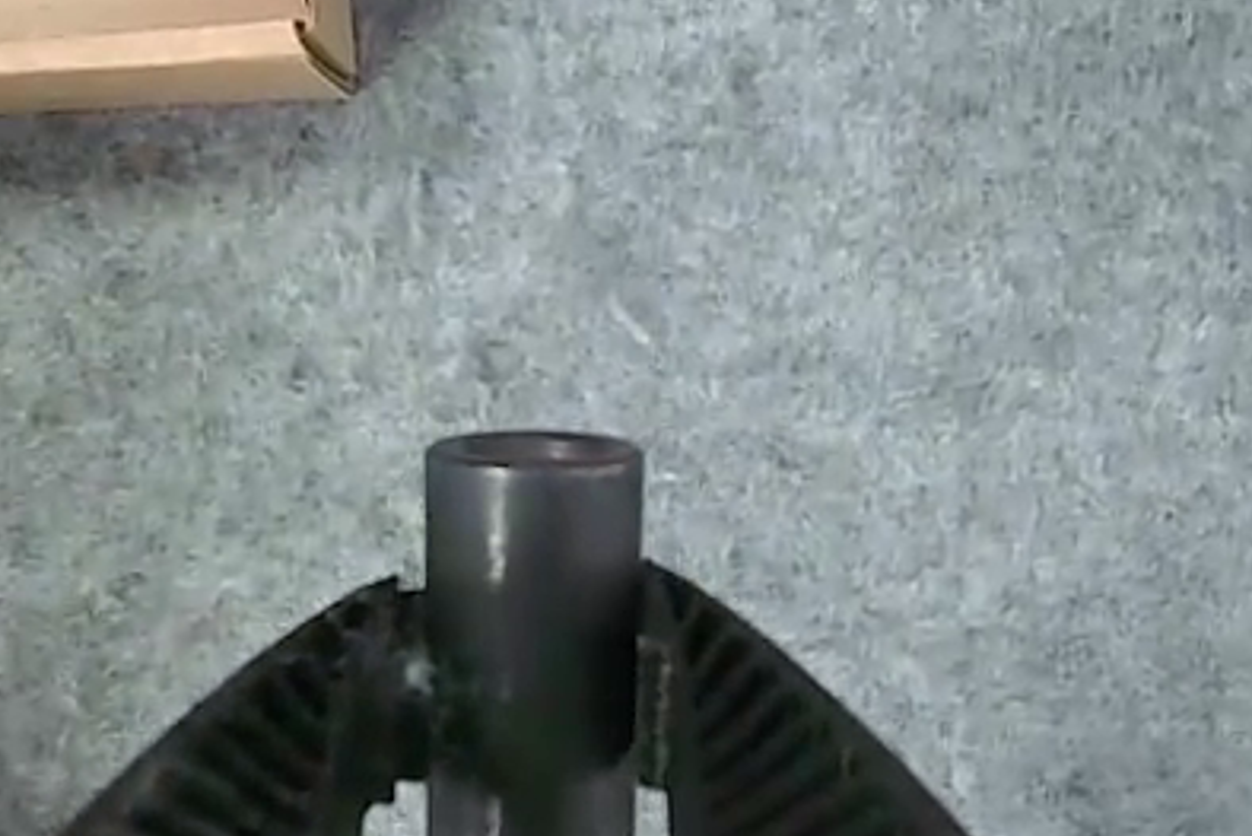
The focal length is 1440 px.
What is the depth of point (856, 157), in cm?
25.4
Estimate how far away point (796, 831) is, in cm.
10.2
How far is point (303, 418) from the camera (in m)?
0.263
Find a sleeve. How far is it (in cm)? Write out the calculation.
Pixel: (529, 535)
Opposite edges: (427, 654), (637, 654)
Apparent size = 637 - 427 = 210 px
Actual size: about 1.8 cm
Distance = focal length * actual size / apparent size = 1440 * 1.8 / 210 = 12.3 cm
